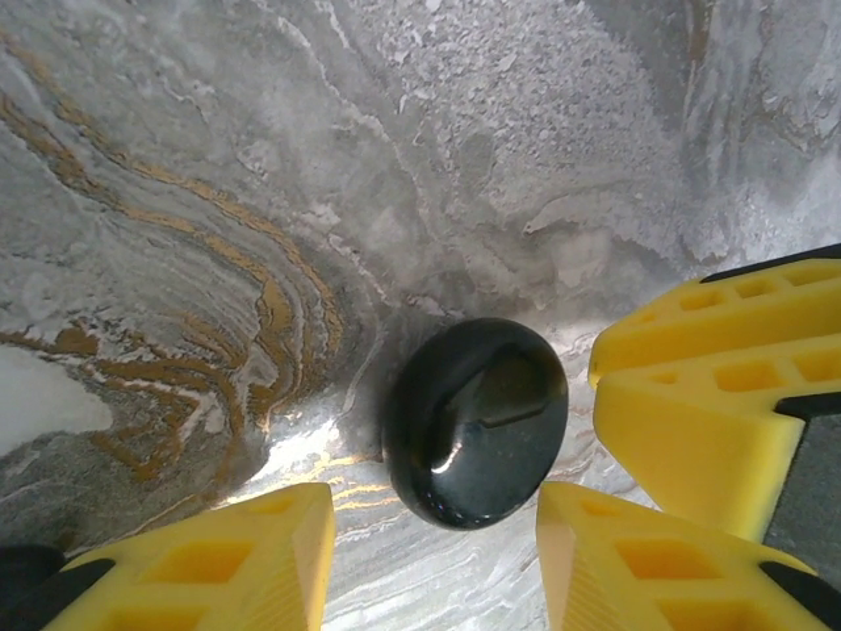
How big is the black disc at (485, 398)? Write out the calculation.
Actual size ≈ 4.8 cm
Edge pixels: (425, 520), (522, 326)
Apparent size = sqrt((522 - 425)^2 + (520 - 326)^2) = 217 px
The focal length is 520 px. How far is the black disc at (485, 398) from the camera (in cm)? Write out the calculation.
Depth = focal length * actual size / apparent size = 520 * 4.8 / 217 = 11.5 cm
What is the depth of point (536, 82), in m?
0.124
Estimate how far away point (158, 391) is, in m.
0.087
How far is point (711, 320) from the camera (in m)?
0.117
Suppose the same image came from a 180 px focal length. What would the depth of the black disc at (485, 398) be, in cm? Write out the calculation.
Depth = focal length * actual size / apparent size = 180 * 4.8 / 217 = 4.0 cm
